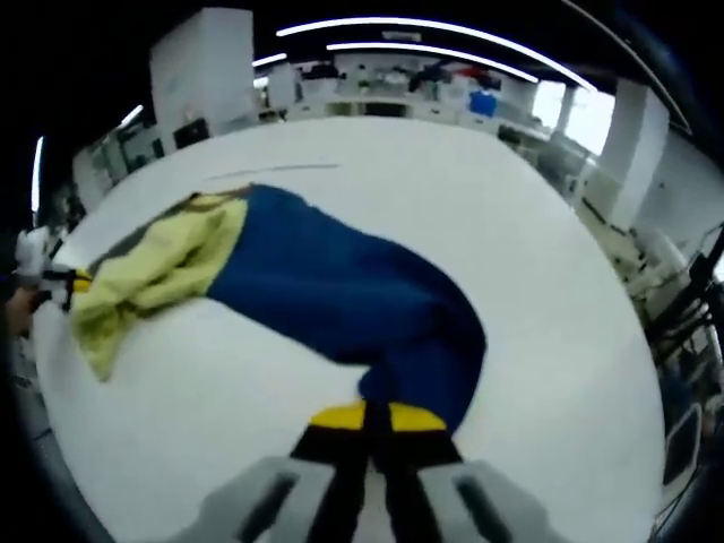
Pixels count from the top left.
In this image, the depth of point (212, 283) is roughly 6.9 inches.
Going straight from point (401, 112) to point (212, 283) covers 128.4 inches.
Point (401, 112) sits deeper in the scene than point (381, 147), by 77.4 inches.
Point (200, 181) and point (381, 147) are 15.6 inches apart.
Between point (338, 203) and point (200, 181), the object deeper in the scene is point (200, 181).
Seen from the camera, of point (552, 180) and point (334, 388) the further one is point (552, 180).
